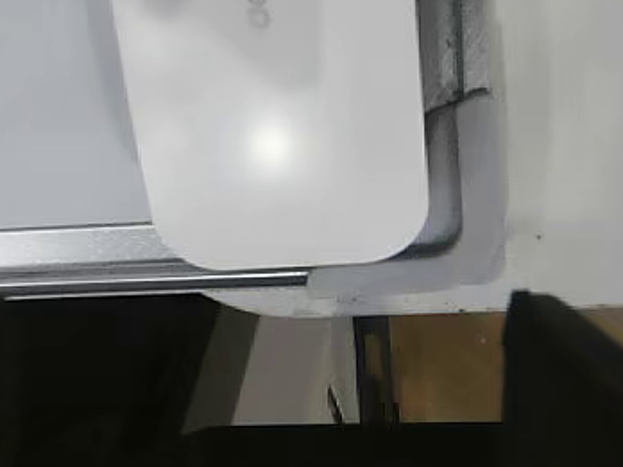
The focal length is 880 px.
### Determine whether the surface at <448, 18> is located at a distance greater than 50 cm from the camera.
no

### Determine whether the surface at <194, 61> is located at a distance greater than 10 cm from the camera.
yes

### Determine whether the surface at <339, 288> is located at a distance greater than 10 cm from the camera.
yes

